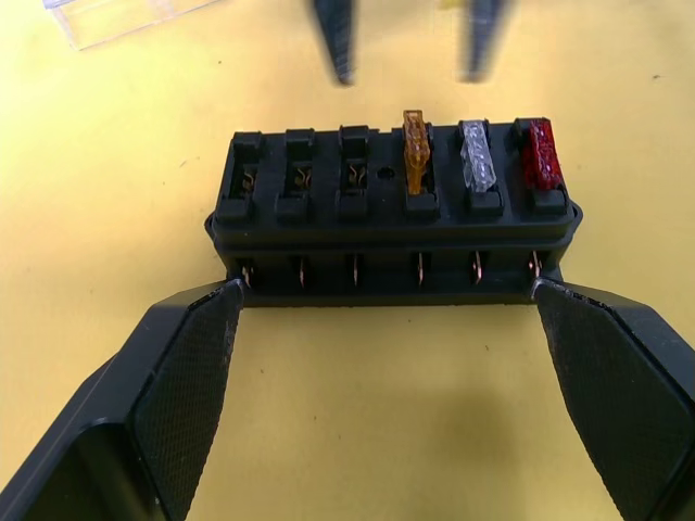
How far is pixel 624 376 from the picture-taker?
2.63 inches

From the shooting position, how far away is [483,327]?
0.381 feet

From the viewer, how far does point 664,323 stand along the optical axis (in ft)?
0.223

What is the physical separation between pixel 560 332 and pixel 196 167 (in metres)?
0.132

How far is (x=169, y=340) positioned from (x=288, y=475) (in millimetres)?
54

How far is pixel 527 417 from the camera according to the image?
102 mm

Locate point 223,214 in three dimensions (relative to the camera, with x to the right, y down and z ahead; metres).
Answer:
(-0.032, -0.011, 0.107)

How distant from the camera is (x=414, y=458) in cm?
10.2

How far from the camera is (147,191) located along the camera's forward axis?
0.155 m

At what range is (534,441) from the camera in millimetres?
100

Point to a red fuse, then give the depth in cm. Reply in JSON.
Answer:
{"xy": [540, 153], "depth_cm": 10.3}

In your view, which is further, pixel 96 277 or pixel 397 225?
pixel 96 277

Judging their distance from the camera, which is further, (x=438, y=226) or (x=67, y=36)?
(x=67, y=36)

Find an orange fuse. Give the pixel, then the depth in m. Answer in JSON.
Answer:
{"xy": [416, 151], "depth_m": 0.104}

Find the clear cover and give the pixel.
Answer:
(121, 16)

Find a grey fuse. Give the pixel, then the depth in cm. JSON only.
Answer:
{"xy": [476, 159], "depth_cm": 10.5}

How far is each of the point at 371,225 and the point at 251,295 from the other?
0.041 metres

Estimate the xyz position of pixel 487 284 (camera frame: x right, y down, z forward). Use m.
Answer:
(0.037, 0.007, 0.114)

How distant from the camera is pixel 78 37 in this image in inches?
8.25

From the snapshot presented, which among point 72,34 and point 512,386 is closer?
point 512,386

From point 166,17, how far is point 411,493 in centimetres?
23.3
